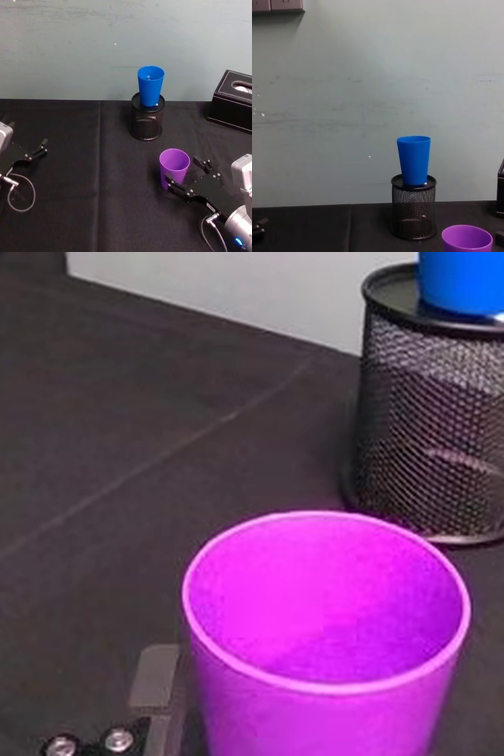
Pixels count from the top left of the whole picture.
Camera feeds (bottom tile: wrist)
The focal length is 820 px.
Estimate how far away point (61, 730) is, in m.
0.24
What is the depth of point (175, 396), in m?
0.46
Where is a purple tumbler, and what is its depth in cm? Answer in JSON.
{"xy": [324, 688], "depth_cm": 15.3}
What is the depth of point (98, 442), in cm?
41.0
